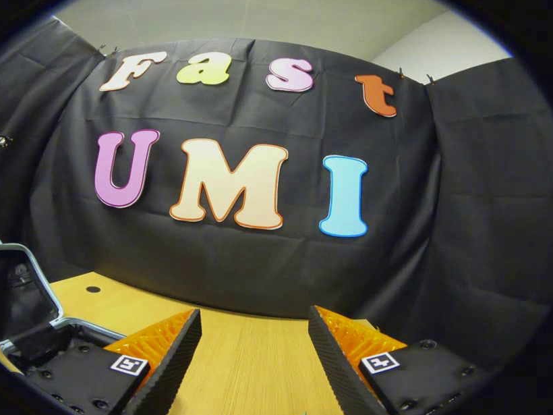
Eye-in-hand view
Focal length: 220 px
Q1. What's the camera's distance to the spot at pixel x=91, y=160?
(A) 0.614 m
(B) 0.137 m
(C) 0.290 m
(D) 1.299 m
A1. A

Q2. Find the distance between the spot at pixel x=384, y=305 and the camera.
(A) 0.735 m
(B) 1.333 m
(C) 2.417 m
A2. A

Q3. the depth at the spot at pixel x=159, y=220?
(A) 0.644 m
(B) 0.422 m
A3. A

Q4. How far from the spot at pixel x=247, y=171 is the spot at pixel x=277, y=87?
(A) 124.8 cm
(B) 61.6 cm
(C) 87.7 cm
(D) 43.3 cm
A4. D

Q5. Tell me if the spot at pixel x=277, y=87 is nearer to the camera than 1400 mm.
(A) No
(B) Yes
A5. B

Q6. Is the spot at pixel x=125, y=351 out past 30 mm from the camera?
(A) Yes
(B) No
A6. A

